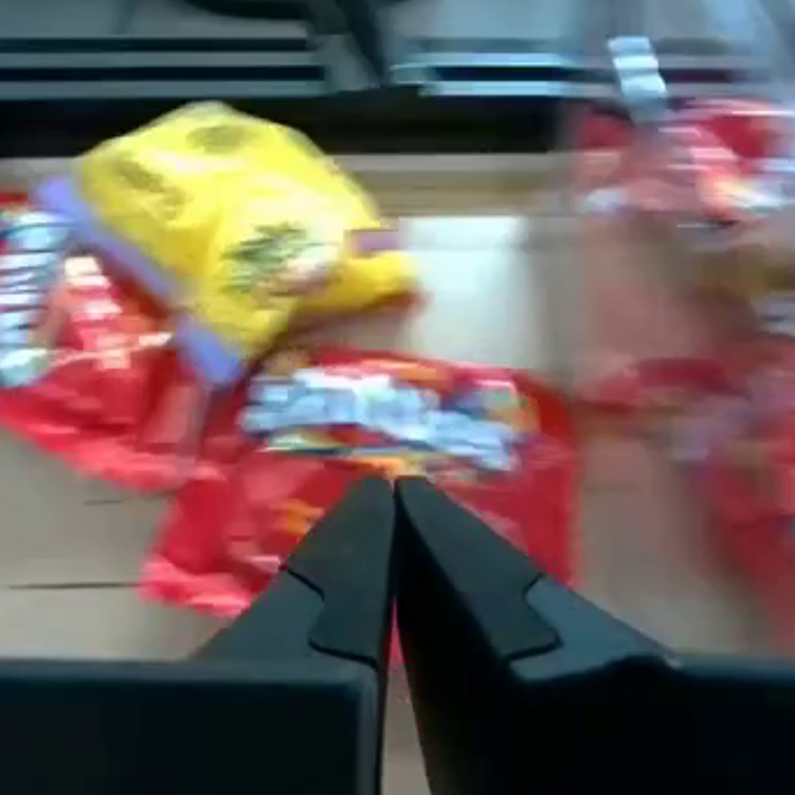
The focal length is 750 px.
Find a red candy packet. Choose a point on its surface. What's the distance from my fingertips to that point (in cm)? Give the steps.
Where the fingertips would meet: pixel (398, 515), depth ≈ 11.0 cm
Red candy packet: pixel (341, 413), depth ≈ 15.6 cm
Forward = object depth - fingertip depth = 15.6 - 11.0 = 4.6 cm
Right of the fingertips ≈ -0.8 cm
Down from the fingertips ≈ -1.3 cm
Distance = √(forward² + right² + down²) = √(4.6² + (-0.8)² + (-1.3)²) = 4.8 cm
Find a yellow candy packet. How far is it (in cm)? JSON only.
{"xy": [214, 205], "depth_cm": 16.8}
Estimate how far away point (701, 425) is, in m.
0.162
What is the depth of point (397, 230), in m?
0.197
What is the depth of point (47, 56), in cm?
20.5
